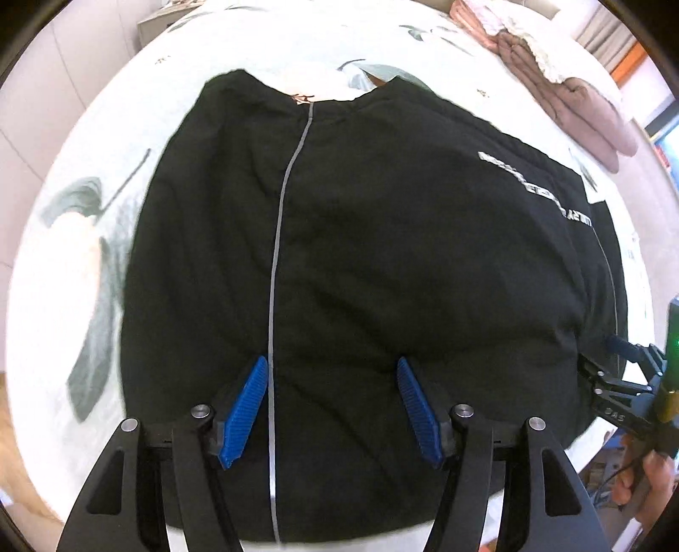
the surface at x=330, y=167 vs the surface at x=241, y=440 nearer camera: The surface at x=241, y=440.
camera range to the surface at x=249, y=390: 9.1 cm.
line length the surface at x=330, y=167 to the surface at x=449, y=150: 7.3 cm.
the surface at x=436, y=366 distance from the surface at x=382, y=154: 11.9 cm.
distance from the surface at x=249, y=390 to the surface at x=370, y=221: 9.4 cm.
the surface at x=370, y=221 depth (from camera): 12.6 cm.
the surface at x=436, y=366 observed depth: 11.9 cm.
